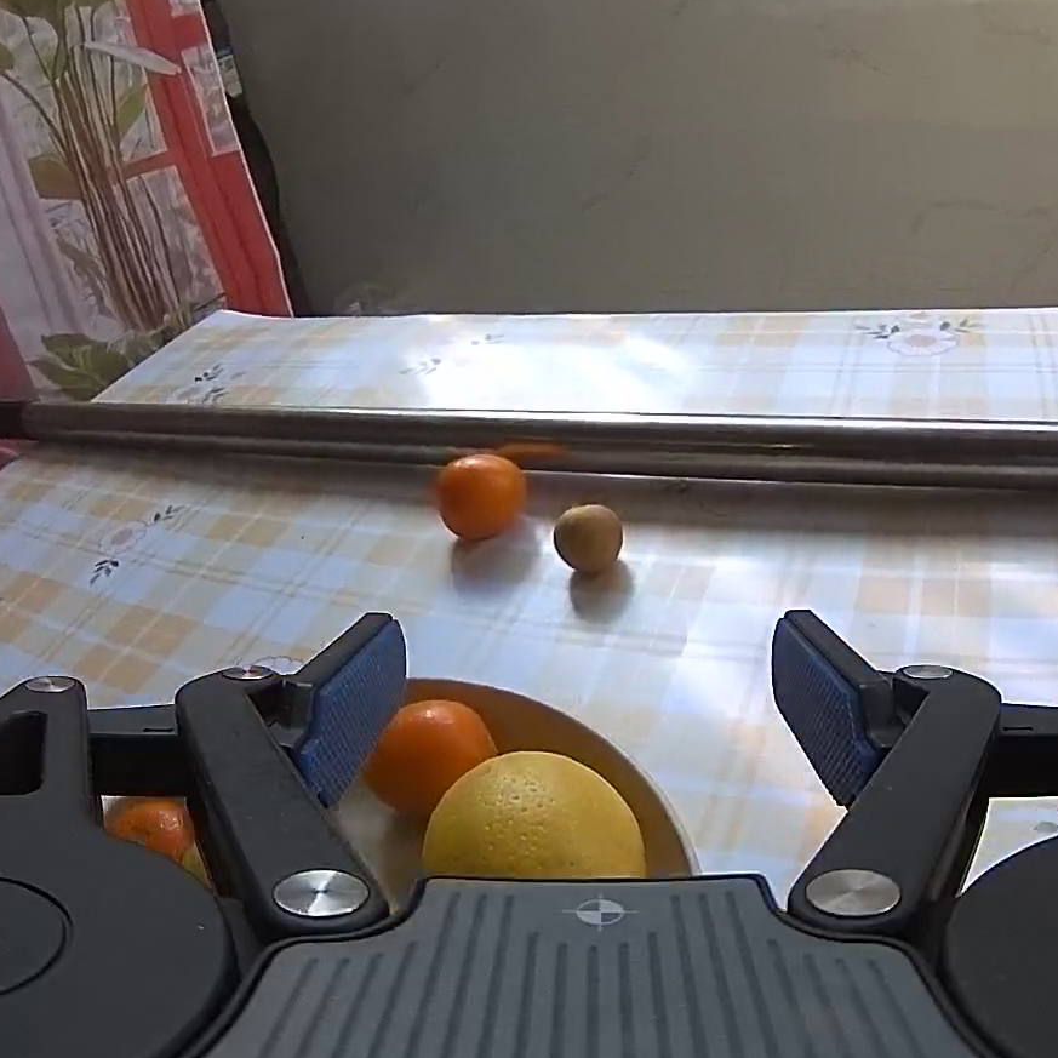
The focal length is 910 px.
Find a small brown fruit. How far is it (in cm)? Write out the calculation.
Pixel: (589, 537)
Edge pixels: (587, 504), (587, 578)
Size in the image = 578 - 504 = 74 px
Physical size ≈ 3.3 cm
Distance = focal length × physical size / size in the image = 910 × 3.3 / 74 = 40.6 cm
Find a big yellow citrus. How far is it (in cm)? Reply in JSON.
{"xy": [535, 819], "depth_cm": 21.6}
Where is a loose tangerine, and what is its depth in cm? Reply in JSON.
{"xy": [482, 495], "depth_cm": 42.0}
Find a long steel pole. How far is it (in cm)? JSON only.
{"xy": [753, 438], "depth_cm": 41.8}
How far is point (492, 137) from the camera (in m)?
1.816
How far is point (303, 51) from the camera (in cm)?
184.8
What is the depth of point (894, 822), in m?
0.067
